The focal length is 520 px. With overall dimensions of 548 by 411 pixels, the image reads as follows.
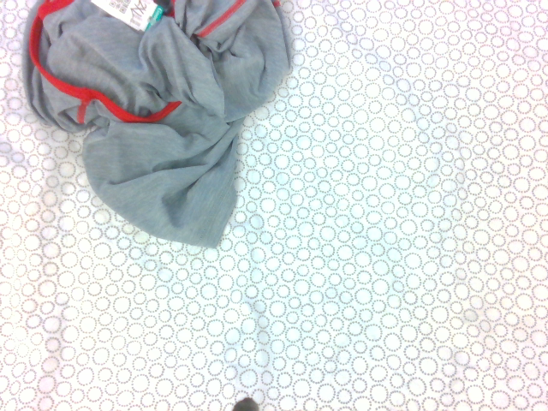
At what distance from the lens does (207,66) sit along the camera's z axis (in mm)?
546

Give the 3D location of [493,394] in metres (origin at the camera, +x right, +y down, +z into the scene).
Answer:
(0.236, 0.210, 0.568)

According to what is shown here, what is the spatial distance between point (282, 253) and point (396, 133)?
196mm

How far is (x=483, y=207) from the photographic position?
59.9 centimetres

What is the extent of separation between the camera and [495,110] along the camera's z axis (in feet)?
2.031

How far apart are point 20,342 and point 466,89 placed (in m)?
0.575

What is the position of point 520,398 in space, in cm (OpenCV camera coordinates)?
(26.5, 21.5, 56.7)

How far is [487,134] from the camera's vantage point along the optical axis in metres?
0.613

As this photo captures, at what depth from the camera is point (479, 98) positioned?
621mm

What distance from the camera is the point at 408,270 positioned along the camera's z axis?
58.7cm

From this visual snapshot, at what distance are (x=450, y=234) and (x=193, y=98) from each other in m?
0.326

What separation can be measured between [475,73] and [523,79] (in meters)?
0.057

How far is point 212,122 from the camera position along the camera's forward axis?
0.589 meters

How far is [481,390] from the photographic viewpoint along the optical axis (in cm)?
56.8

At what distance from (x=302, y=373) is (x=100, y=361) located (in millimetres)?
216

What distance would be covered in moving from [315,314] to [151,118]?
28.3cm

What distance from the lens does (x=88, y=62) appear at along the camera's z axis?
0.545 meters

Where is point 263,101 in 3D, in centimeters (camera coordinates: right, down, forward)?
(-1.4, -11.6, 60.7)
